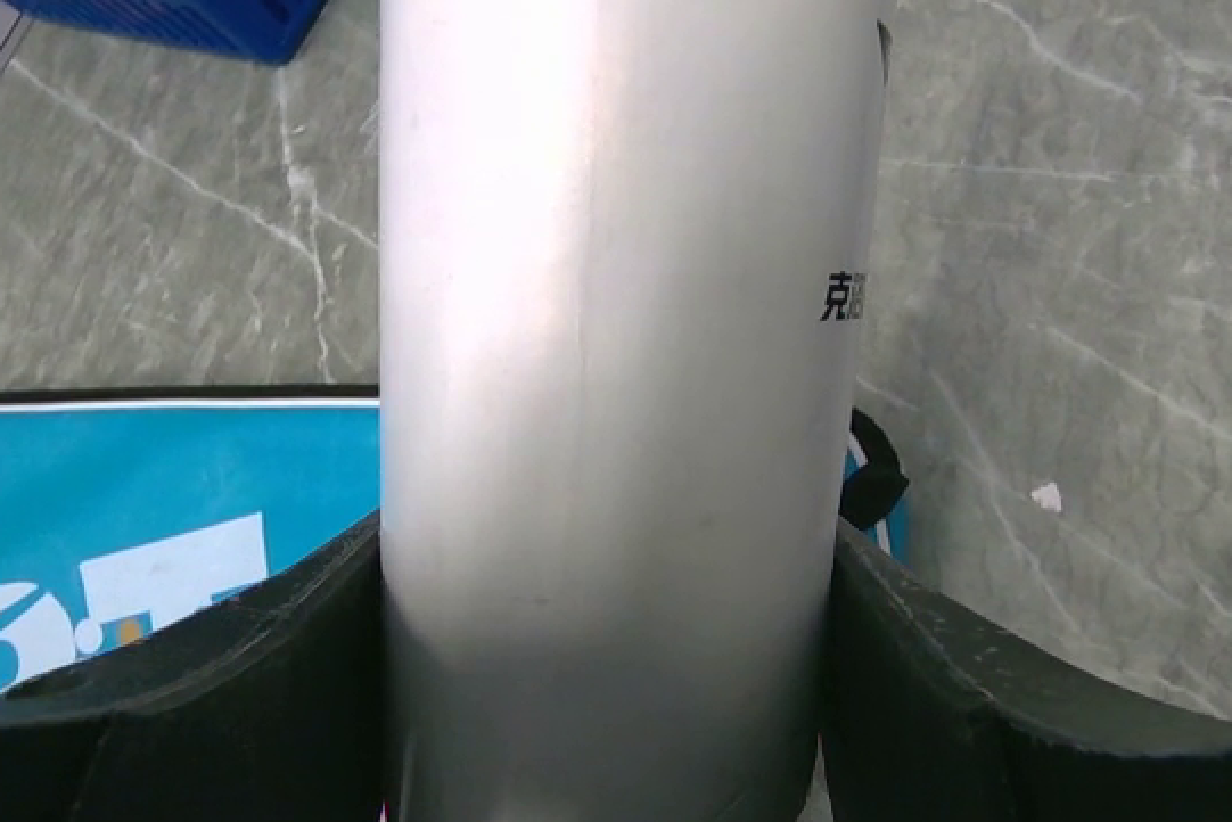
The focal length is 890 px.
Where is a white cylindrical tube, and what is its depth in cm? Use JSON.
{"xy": [636, 60], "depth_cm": 8.7}
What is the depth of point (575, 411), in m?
0.092
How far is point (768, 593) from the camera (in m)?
0.102
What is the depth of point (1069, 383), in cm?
28.8
